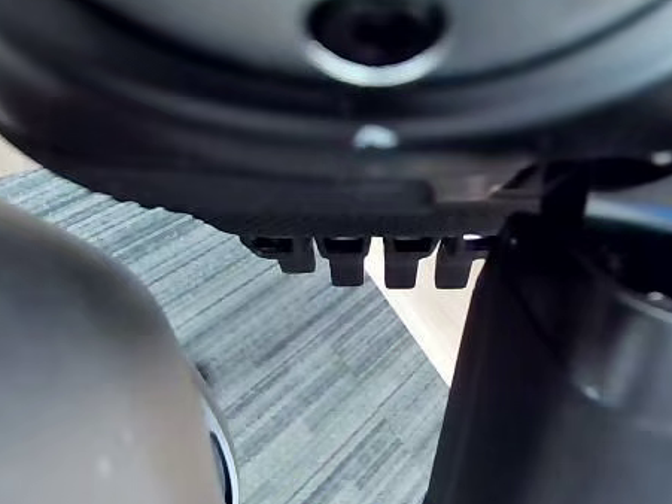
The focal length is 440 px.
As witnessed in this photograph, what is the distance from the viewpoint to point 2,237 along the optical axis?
12.4 cm

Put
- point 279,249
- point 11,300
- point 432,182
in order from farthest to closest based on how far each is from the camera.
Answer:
point 279,249
point 11,300
point 432,182

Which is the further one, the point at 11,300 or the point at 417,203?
the point at 11,300

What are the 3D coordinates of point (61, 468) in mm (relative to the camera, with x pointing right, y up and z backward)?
(-49, -39, -83)

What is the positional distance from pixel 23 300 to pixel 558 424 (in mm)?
109

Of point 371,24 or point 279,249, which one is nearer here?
point 371,24

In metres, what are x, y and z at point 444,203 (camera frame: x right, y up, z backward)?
(0.015, 0.007, -0.061)

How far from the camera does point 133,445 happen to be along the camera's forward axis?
99 millimetres

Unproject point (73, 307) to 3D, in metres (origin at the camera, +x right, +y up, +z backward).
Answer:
(-0.063, -0.014, -0.116)

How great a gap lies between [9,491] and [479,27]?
0.313 feet

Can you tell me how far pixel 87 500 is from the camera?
85 millimetres

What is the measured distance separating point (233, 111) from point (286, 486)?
2.180ft

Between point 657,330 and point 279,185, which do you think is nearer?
point 657,330

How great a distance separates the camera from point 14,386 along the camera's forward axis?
0.085m

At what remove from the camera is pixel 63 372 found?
0.310 feet

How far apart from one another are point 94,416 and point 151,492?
0.022 meters

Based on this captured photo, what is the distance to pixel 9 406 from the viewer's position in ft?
0.271

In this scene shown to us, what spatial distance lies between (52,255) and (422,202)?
11.8cm

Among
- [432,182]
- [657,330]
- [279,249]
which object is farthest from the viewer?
[279,249]

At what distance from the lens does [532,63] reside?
0.046 m

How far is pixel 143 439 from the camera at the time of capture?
0.103 m

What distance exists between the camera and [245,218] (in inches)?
2.99
